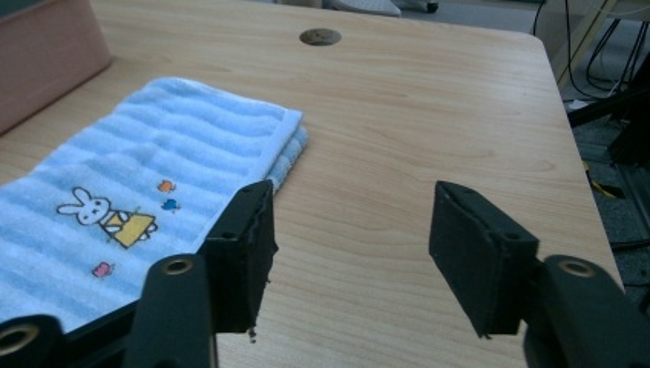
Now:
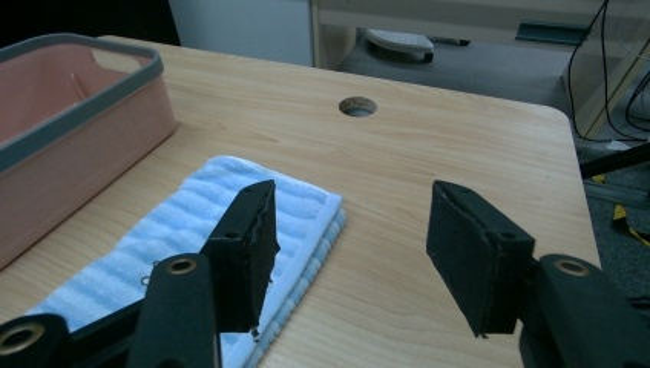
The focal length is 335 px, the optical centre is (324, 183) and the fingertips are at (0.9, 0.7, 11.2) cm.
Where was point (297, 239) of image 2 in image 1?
[250, 158]
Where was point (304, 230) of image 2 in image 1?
[258, 148]
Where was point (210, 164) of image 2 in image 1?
[148, 87]
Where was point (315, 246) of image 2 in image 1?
[271, 163]
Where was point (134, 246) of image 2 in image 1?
[47, 171]
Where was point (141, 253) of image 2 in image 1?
[56, 178]
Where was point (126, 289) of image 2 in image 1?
[35, 218]
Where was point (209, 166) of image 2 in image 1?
[146, 88]
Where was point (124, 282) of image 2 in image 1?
[33, 211]
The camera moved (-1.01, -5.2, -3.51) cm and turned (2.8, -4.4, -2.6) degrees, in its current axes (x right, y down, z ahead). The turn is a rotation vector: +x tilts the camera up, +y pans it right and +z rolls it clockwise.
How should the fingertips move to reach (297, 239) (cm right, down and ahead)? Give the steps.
In image 1: (250, 158)
Lens distortion: small
Corrected for the turn = (250, 158) rotated by (-2.8, 4.4, 2.6) degrees = (278, 172)
Disparity in y = 172 − 239 = -67 px
Pixels from centre = 172 − 183 = -11 px
Depth = (focal length × move down − pixels from centre × move ahead) / disparity = (335 × (-5.2) − (-11) × (-3.51)) / (-67) = (-1742 − 38.61) / (-67) = -1780.61 / (-67) = 26.6 cm
Right of the camera = (x − centre x) × depth / focal length = (297 − 324) × 26.6 / 335 = -2.1 cm
Down from the camera = (y − centre y) × depth / focal length = (239 − 183) × 26.6 / 335 = 4.4 cm
Offset = (right, down, depth) − fingertips = (-2.1, 4.4, 26.6) − (0.9, 0.7, 11.2) = (-3.0, 3.7, 15.4) cm
Would the fingertips close on that exact spot? no
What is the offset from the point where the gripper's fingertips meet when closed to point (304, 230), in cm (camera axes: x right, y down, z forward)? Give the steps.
In image 1: (258, 148)
Lens distortion: small
Corrected for the turn = (258, 148) rotated by (-2.8, 4.4, 2.6) degrees = (286, 162)
Disparity in y = 162 − 230 = -68 px
Pixels from centre = 162 − 183 = -21 px
Depth = (focal length × move down − pixels from centre × move ahead) / disparity = (335 × (-5.2) − (-21) × (-3.51)) / (-68) = (-1742 − 73.71) / (-68) = -1815.71 / (-68) = 26.7 cm
Right of the camera = (x − centre x) × depth / focal length = (304 − 324) × 26.7 / 335 = -1.6 cm
Down from the camera = (y − centre y) × depth / focal length = (230 − 183) × 26.7 / 335 = 3.7 cm
Offset = (right, down, depth) − fingertips = (-1.6, 3.7, 26.7) − (0.9, 0.7, 11.2) = (-2.5, 3.0, 15.5) cm
Would the fingertips close on that exact spot? no
